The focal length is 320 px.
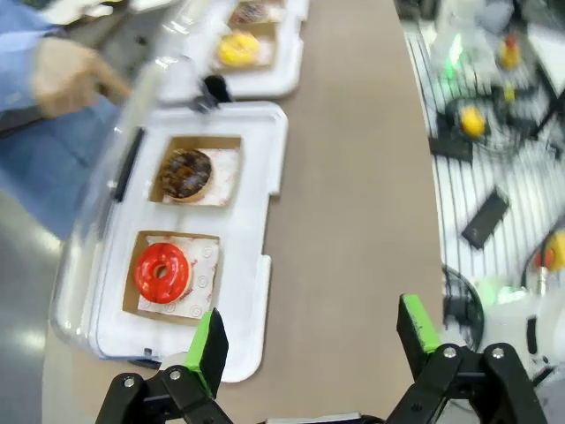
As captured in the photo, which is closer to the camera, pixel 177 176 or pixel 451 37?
pixel 177 176

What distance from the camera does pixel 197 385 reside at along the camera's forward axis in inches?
3.54

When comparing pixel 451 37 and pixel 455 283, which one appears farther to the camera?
pixel 451 37

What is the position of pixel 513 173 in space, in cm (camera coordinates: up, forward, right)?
(12.0, 68.5, 63.2)

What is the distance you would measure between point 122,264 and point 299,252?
280 mm

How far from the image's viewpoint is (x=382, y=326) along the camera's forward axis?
427 millimetres

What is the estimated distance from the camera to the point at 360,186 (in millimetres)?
512

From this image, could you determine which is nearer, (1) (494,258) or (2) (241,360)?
(2) (241,360)

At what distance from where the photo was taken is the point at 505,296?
562 millimetres

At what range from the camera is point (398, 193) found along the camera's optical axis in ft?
1.655

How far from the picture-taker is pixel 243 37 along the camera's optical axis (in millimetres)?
623

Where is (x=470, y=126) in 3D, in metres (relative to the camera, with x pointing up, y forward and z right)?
(0.238, 0.704, 0.503)

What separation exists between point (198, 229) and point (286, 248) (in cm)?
13.8

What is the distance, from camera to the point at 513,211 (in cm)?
64.6

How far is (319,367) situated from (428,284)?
205 mm

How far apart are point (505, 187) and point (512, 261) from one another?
194mm

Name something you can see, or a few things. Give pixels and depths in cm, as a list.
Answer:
- worktop (353,203): 50.2 cm

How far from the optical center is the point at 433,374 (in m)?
0.075
